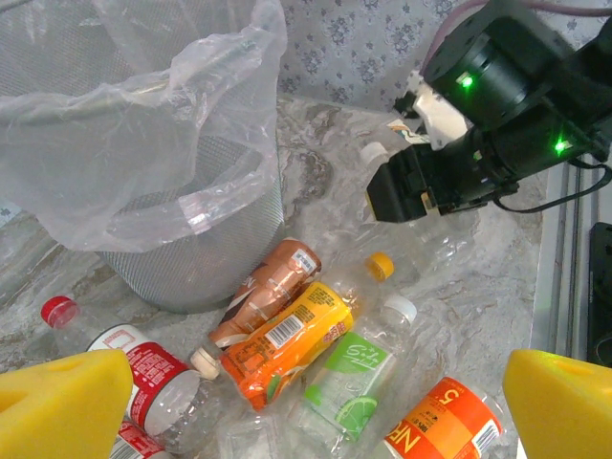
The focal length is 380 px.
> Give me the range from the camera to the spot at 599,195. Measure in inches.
Roughly 19.8 inches.
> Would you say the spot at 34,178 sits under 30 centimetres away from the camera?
Yes.
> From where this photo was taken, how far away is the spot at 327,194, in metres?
Roughly 0.538 metres.
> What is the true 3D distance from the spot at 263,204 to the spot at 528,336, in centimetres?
Roughly 30.5 centimetres.
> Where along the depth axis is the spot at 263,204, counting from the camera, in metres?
Roughly 0.370 metres.
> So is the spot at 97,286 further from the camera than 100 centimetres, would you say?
No.
